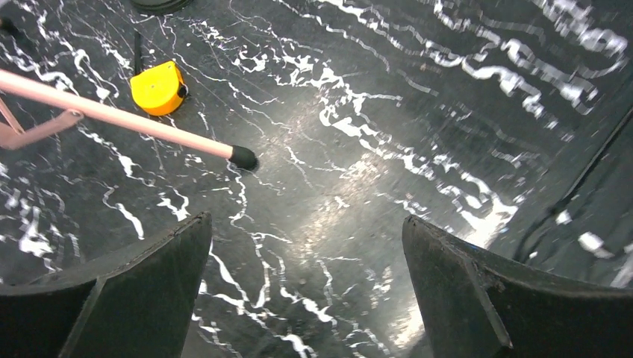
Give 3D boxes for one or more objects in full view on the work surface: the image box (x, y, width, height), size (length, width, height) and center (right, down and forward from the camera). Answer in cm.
- black round object: [229, 145, 29, 26], [2.0, 1.8, 2.5], [-7.5, -2.1, 33.5] cm
- yellow tape measure: [130, 32, 57, 84], [9.0, 6.0, 2.0], [-19.1, -11.2, 37.8] cm

